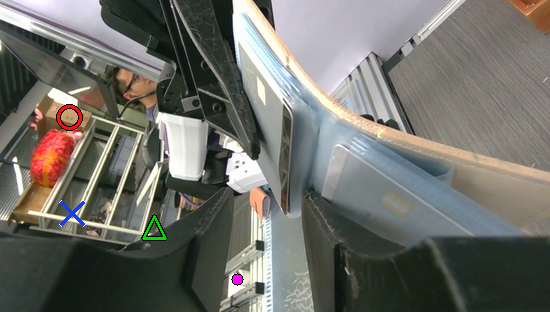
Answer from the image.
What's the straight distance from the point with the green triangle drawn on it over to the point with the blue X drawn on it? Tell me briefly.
About 0.93 meters apart.
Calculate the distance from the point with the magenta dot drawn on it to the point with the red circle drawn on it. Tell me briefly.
Around 3.79 meters.
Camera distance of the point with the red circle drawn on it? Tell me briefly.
3.57 meters, roughly.
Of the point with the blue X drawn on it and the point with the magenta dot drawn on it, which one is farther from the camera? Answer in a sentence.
The point with the blue X drawn on it is the more distant one.
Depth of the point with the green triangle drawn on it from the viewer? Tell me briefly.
Looks like 3.60 meters.
